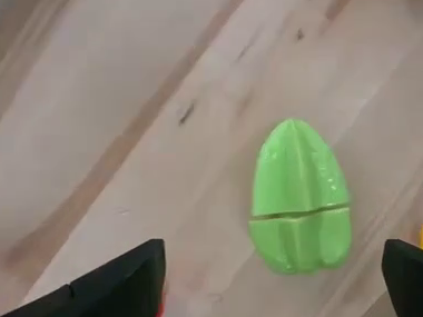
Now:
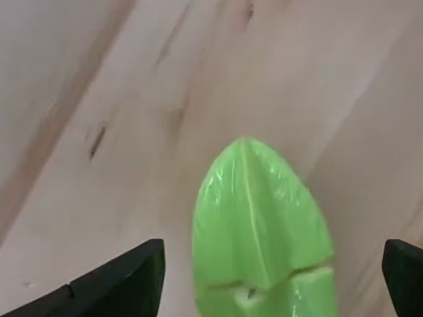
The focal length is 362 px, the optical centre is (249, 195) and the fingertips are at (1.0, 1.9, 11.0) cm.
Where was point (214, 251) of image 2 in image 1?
[270, 190]
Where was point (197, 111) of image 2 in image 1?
[258, 99]
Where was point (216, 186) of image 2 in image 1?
[272, 147]
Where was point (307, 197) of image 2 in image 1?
[334, 161]
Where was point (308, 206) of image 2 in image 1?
[334, 166]
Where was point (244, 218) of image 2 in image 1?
[293, 167]
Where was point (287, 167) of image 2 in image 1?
[321, 140]
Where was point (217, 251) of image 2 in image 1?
[272, 190]
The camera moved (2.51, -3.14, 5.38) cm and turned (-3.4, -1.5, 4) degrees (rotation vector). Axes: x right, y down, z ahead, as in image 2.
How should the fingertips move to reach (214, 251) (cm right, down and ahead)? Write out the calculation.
In image 1: (270, 190)
Lens distortion: small
Corrected for the turn = (270, 190) rotated by (3.4, 1.5, -4) degrees = (278, 167)
Disparity in y = 167 - 251 = -84 px
Pixels from centre = 167 - 195 = -28 px
Depth = (focal length · move down - pixels from centre · move ahead) / disparity = (362 · (-3.14) - (-28) · 5.38) / (-84) = (-1136.68 - (-150.64)) / (-84) = -986.04 / (-84) = 11.7 cm
Right of the camera = (x - centre x) · depth / focal length = (214 - 249) · 11.7 / 362 = -1.1 cm
Down from the camera = (y - centre y) · depth / focal length = (251 - 195) · 11.7 / 362 = 1.8 cm
Offset = (right, down, depth) - fingertips = (-1.1, 1.8, 11.7) - (1.0, 1.9, 11.0) = (-2.1, -0.1, 0.7) cm
Would closing now pinch that exact spot? maybe
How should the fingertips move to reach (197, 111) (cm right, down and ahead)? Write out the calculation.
In image 1: (258, 99)
Lens distortion: small
Corrected for the turn = (258, 99) rotated by (3.4, 1.5, -4) degrees = (260, 75)
Disparity in x = 260 - 197 = 63 px
Pixels from centre = 260 - 249 = 11 px
Depth = (focal length · move right - pixels from centre · move ahead) / disparity = (362 · 2.51 - 11 · 5.38) / 63 = (908.62 - 59.18) / 63 = 849.44 / 63 = 13.5 cm
Right of the camera = (x - centre x) · depth / focal length = (197 - 249) · 13.5 / 362 = -1.9 cm
Down from the camera = (y - centre y) · depth / focal length = (111 - 195) · 13.5 / 362 = -3.1 cm
Offset = (right, down, depth) - fingertips = (-1.9, -3.1, 13.5) - (1.0, 1.9, 11.0) = (-2.9, -5.0, 2.5) cm
Would closing now pinch that exact spot? no
